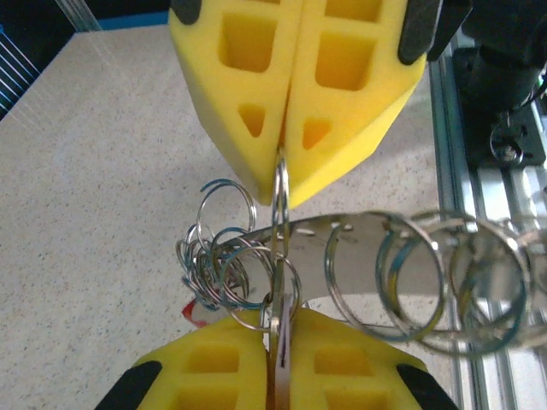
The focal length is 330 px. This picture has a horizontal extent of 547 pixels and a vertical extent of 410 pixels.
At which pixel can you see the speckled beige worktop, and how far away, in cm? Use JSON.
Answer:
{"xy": [103, 171], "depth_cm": 45.8}

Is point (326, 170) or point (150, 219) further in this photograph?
point (150, 219)

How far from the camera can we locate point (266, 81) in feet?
0.205

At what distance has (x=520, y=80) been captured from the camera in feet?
1.075

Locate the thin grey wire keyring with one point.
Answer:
(279,201)

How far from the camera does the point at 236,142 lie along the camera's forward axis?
0.063 metres

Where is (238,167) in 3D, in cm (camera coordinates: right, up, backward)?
(-0.7, 0.8, -7.0)

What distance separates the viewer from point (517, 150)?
33.9 centimetres

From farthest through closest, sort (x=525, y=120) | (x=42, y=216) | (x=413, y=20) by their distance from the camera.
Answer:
(x=42, y=216)
(x=525, y=120)
(x=413, y=20)

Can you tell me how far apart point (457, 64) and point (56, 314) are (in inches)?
22.40

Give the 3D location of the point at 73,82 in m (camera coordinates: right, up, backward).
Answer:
(-0.371, 0.226, -0.609)

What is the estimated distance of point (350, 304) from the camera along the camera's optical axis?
0.298 m

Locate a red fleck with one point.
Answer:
[187,311]

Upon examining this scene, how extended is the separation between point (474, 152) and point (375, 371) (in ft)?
1.182

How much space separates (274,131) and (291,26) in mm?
20

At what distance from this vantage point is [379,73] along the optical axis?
6.2cm

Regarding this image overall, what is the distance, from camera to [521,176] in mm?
333

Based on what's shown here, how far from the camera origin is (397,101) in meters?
0.063

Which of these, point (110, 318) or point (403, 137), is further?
point (403, 137)

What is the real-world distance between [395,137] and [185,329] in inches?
12.29
